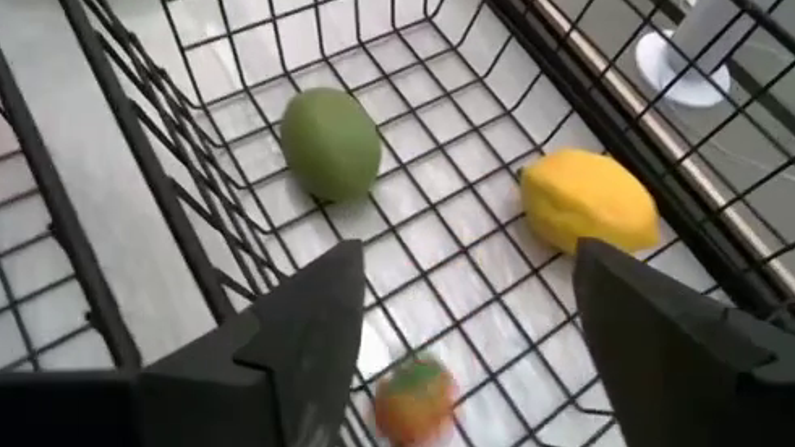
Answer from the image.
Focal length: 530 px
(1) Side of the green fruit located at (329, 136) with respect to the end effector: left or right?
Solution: Hmm, left.
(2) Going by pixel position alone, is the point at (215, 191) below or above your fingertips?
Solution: The point at (215, 191) appears above the fingertips in the camera image.
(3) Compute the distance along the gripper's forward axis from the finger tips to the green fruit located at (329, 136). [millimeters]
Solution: 144 millimeters in the pointing direction.
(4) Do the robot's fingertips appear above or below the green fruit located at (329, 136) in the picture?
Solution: In the picture, the robot's fingertips are below the green fruit located at (329, 136).
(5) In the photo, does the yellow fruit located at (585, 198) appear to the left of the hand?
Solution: No.
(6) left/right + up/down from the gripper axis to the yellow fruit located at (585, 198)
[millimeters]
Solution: Shift 66 millimeters right and 43 millimeters down.
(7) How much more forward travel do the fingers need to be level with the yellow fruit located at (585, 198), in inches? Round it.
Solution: 5 inches ahead.
